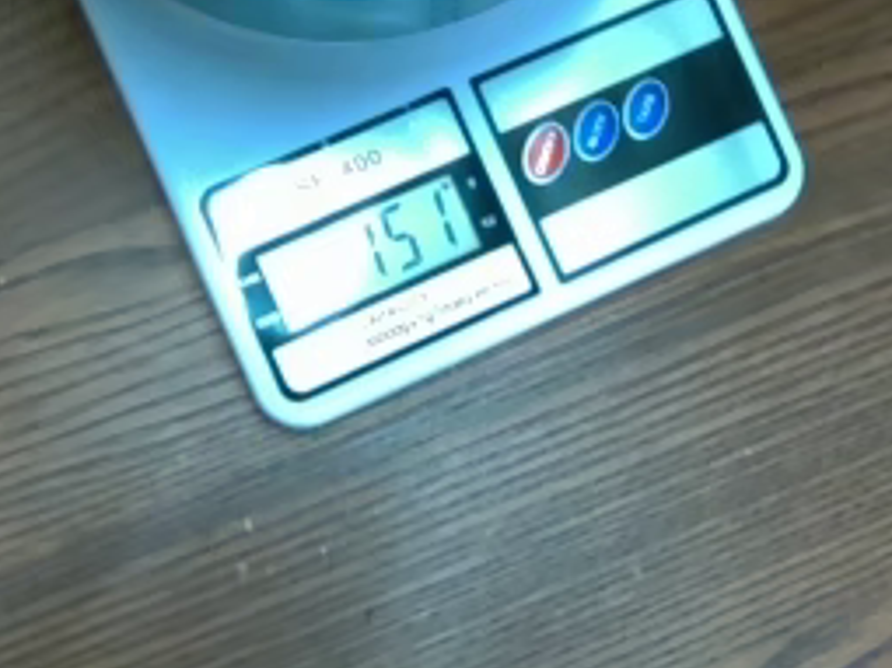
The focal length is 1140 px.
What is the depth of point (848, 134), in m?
0.311
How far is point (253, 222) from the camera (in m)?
0.276
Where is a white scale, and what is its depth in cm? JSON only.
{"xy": [432, 183], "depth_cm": 28.1}
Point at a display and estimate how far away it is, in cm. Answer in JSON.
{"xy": [393, 243], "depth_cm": 27.9}
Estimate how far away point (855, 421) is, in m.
0.297
